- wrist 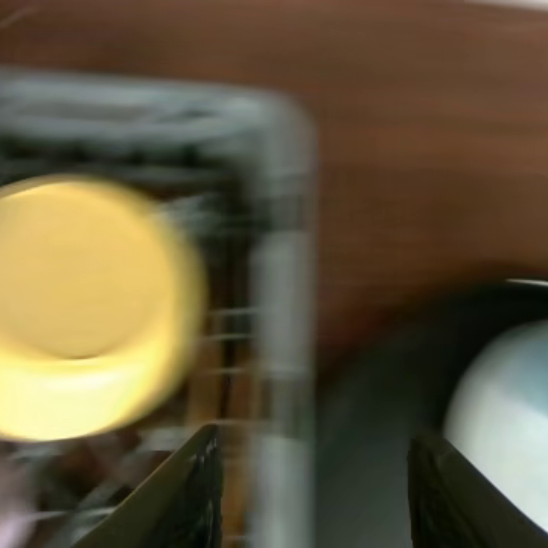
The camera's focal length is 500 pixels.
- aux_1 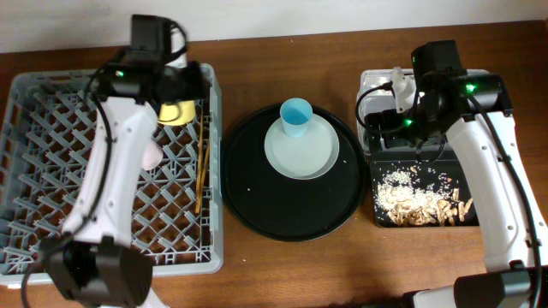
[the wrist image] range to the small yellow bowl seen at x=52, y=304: 19.2 centimeters
